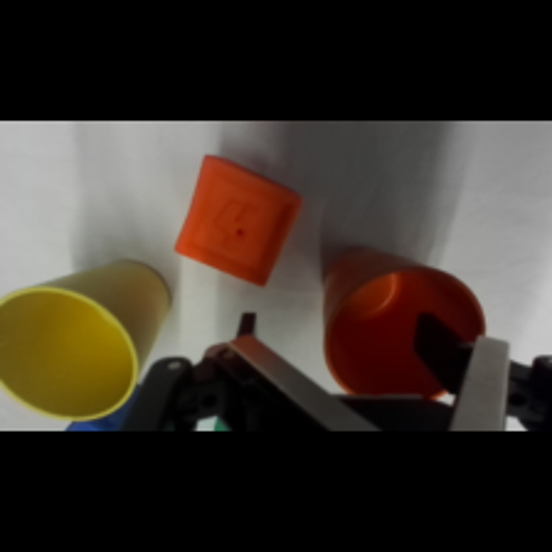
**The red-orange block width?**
0.052 m

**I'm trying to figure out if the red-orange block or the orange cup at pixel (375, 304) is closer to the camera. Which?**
the red-orange block

